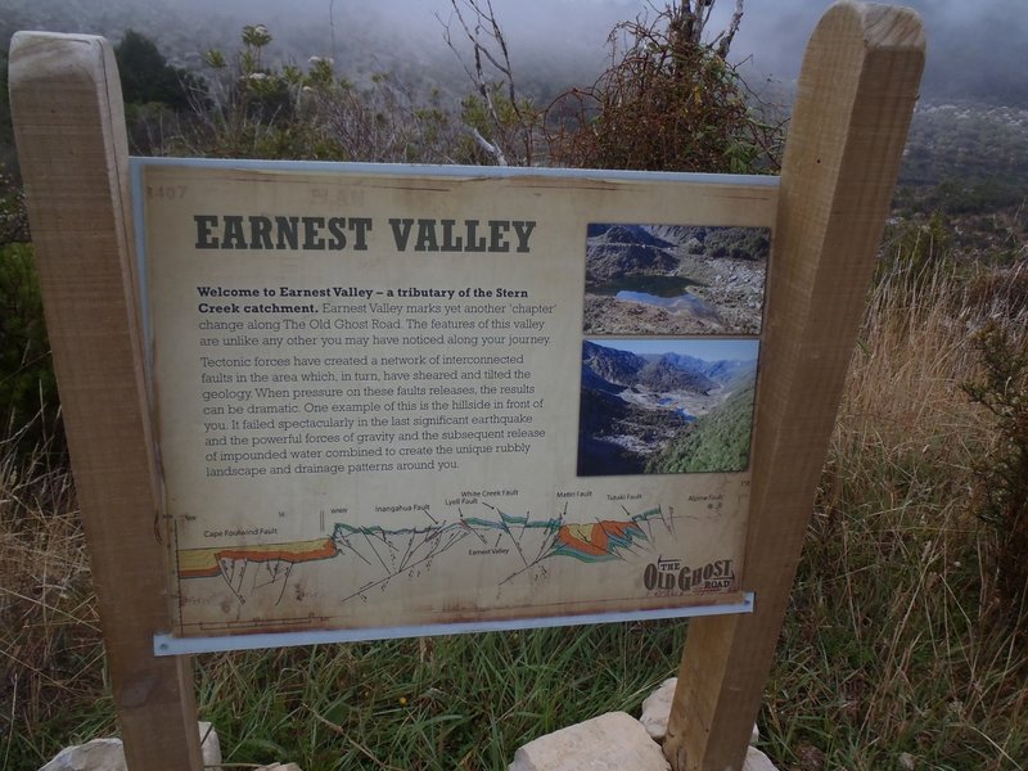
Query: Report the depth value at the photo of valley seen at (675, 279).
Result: 97.8 cm
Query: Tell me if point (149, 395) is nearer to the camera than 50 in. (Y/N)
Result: Y
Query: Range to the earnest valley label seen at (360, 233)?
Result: 91.1 cm
